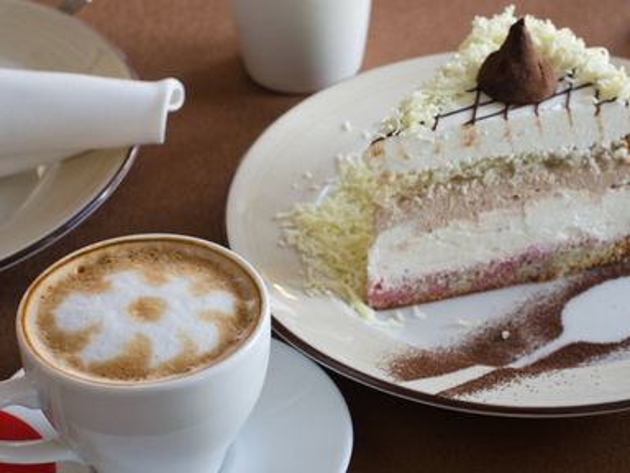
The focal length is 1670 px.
straight-line distance the cake slice at (493, 173) to the milk foam at (141, 311) - 18.4 centimeters
distance from camera to the milk foam at (141, 311) - 49.2 centimeters
the cake slice at (493, 173) depth value - 63.0 centimeters
